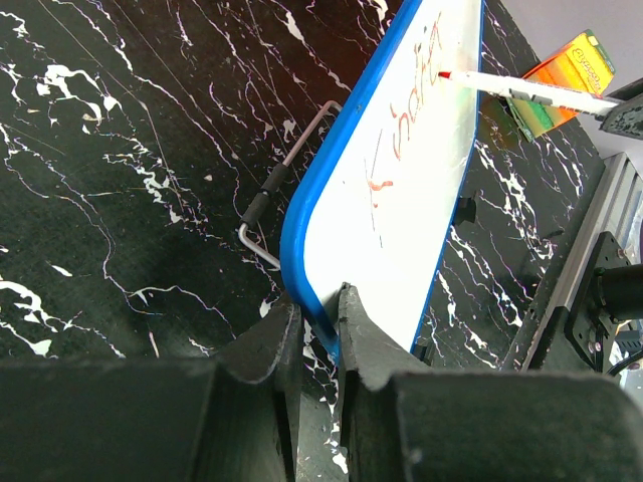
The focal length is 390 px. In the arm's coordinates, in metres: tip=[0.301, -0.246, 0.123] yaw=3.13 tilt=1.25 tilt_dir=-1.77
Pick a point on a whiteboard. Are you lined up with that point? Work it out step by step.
Whiteboard: at (367, 223)
Where the gripper would land if lowered vertically: (317, 295)
Error right in the picture ≈ 0.012 m
Error up in the picture ≈ 0.026 m
Picture right, in the arm's axes = (cos(yaw), sin(yaw)) = (cos(3.13), sin(3.13)) = (-1.000, 0.012)
Picture up, in the arm's axes = (-sin(yaw), cos(yaw)) = (-0.012, -1.000)
Move = error right · picture right + error up · picture up = 0.012 · (-1.000, 0.012) + 0.026 · (-0.012, -1.000) = (-0.012, -0.026) m
Goal = tip + move = (0.301, -0.246) + (-0.012, -0.026) = (0.289, -0.272) m
Distance to move = √((-0.012)² + (-0.026)²) = 0.029 m
Lined up (within 0.02 m)? 0.029 ≥ 0.02, so no
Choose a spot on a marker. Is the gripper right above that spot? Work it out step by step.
Marker: at (512, 87)
Where the gripper would land if lowered vertically: (317, 295)
Error right in the picture ≈ 0.100 m
Error up in the picture ≈ 0.118 m
Picture right, in the arm's axes = (cos(yaw), sin(yaw)) = (cos(3.13), sin(3.13)) = (-1.000, 0.012)
Picture up, in the arm's axes = (-sin(yaw), cos(yaw)) = (-0.012, -1.000)
Move = error right · picture right + error up · picture up = 0.100 · (-1.000, 0.012) + 0.118 · (-0.012, -1.000) = (-0.101, -0.117) m
Goal = tip + move = (0.301, -0.246) + (-0.101, -0.117) = (0.200, -0.363) m
Distance to move = √((-0.101)² + (-0.117)²) = 0.155 m
Lined up (within 0.02 m)? 0.155 ≥ 0.02, so no
